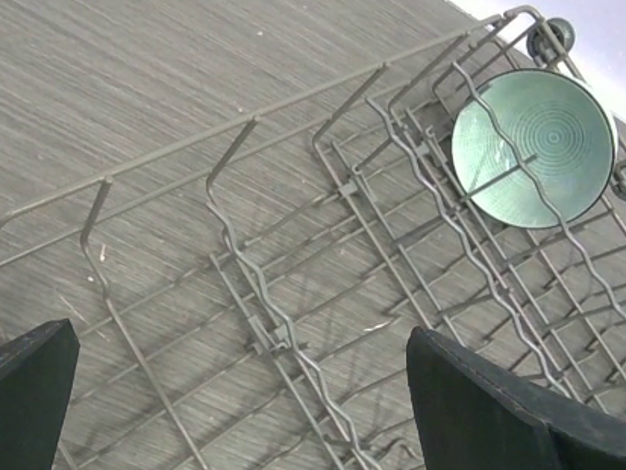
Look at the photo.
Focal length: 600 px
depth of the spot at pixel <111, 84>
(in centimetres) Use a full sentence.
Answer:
From the lens, the spot at pixel <111, 84> is about 37cm away.
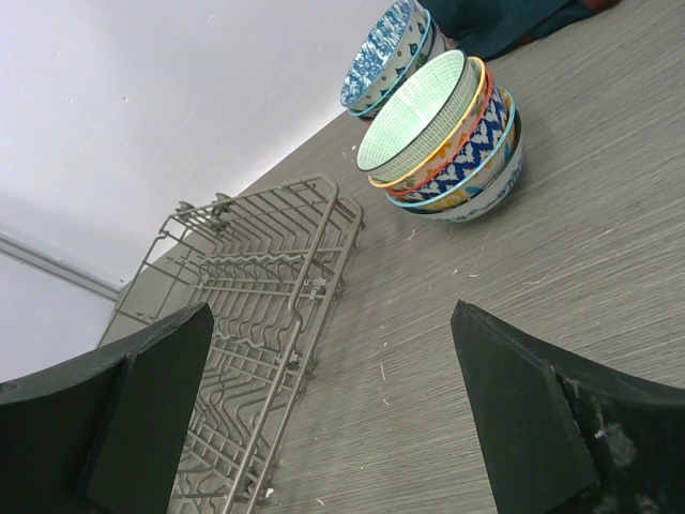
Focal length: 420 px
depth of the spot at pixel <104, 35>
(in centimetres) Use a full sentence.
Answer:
From the lens, the spot at pixel <104, 35> is about 58cm away.
